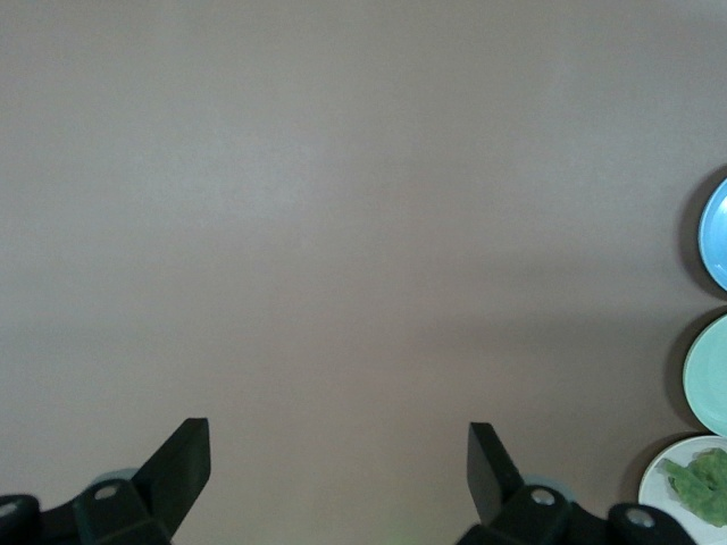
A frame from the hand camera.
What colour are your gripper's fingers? Black
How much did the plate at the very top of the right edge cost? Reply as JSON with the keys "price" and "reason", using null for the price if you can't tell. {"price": null, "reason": "The photo doesn't show what the plate cost."}
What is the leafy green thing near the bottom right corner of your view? Lettuce
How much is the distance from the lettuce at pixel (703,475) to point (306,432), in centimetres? ~58 cm
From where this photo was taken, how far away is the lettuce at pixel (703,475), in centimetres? ~63 cm
